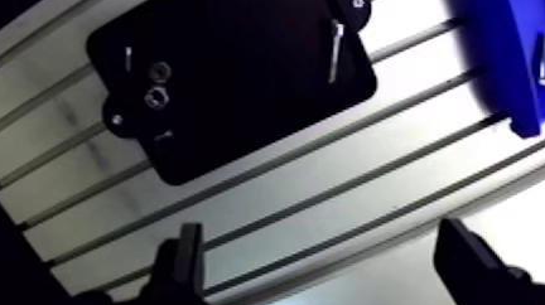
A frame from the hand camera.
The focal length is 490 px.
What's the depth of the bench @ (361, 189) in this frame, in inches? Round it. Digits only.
17

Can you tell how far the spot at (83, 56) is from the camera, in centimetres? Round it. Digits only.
38

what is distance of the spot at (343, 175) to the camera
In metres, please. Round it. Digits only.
0.44

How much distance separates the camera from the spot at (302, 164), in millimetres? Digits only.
430

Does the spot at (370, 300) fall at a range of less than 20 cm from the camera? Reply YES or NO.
NO.

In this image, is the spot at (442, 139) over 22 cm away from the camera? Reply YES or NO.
YES.

